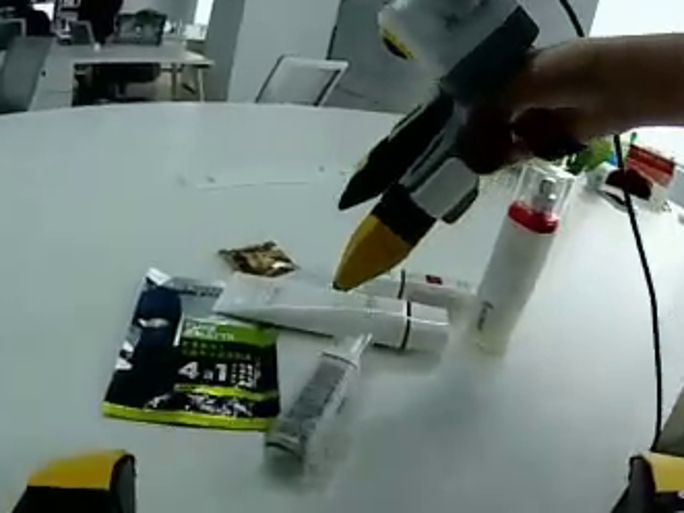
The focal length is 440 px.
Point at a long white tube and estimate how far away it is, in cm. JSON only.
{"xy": [335, 315], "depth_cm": 34.3}
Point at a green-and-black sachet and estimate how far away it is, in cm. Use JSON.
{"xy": [195, 360], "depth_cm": 28.4}
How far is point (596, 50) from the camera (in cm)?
19.3
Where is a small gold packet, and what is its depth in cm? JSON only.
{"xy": [263, 259], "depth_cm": 42.8}
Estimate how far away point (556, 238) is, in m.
0.716
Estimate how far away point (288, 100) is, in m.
1.404
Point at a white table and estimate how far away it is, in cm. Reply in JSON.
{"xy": [23, 247], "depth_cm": 33.4}
